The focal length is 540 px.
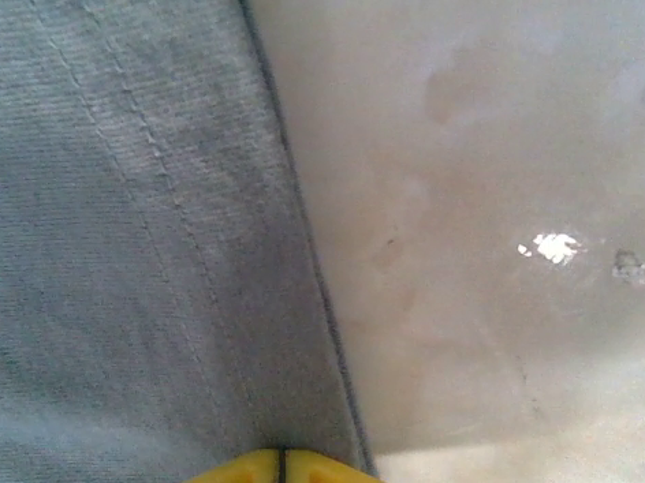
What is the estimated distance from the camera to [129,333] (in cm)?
8.6

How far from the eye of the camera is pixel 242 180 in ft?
0.251

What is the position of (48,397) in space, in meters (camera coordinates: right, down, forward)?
(-0.049, 0.028, 0.091)

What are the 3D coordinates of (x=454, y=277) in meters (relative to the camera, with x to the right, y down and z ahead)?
(0.019, 0.005, 0.082)

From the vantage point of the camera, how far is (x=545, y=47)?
6.8 cm

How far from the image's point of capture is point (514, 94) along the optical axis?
2.78 inches

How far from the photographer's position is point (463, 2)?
0.218 feet

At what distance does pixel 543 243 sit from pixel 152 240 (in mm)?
57

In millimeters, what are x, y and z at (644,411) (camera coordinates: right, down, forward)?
(53, 28, 90)

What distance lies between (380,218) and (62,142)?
0.046 m

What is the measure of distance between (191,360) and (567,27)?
0.233 feet

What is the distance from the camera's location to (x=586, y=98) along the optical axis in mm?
70

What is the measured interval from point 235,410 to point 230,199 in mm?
38

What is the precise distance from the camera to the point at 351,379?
90 mm

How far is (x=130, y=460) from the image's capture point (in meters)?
0.097

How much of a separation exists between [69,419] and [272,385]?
0.129 ft

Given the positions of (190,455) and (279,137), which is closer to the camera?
(279,137)

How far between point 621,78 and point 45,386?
0.099 meters

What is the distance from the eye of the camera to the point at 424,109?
72 mm

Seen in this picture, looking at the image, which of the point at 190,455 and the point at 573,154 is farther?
the point at 190,455
